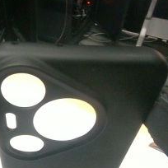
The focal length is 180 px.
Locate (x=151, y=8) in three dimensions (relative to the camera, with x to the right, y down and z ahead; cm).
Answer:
(48.4, -55.6, 141.2)

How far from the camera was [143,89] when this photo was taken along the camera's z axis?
0.082m

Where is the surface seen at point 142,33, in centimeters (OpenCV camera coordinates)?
(45.7, -41.0, 154.0)

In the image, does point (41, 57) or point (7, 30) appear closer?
point (41, 57)

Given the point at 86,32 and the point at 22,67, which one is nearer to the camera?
the point at 22,67

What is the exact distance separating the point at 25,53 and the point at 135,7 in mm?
1975

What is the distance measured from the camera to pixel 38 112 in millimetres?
79

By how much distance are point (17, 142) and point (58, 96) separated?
3.4cm

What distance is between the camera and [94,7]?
1885mm

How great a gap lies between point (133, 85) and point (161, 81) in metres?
0.012

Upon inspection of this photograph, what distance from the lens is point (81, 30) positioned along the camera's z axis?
5.932ft

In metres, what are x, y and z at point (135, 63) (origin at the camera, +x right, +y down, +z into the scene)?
(0.020, -0.008, 0.075)

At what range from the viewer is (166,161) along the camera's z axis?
1.127 feet

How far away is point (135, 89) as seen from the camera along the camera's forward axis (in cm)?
8.1

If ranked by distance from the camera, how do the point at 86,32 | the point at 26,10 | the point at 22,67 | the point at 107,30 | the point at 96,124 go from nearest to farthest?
the point at 22,67
the point at 96,124
the point at 26,10
the point at 107,30
the point at 86,32

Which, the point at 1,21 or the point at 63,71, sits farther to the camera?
the point at 1,21

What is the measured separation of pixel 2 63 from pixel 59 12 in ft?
4.662

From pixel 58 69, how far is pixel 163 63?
0.043m

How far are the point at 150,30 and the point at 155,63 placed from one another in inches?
63.10

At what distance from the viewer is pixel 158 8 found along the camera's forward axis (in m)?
1.617

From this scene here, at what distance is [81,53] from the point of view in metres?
0.071

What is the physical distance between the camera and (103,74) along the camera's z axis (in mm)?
74

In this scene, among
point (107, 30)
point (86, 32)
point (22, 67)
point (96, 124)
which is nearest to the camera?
point (22, 67)
